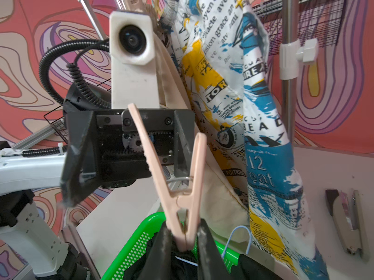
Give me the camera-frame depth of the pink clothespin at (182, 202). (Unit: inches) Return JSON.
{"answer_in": 4}
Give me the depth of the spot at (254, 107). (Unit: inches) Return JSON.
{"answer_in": 6}
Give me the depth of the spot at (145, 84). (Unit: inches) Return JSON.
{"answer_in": 6}
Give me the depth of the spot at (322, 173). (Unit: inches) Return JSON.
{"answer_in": 20}
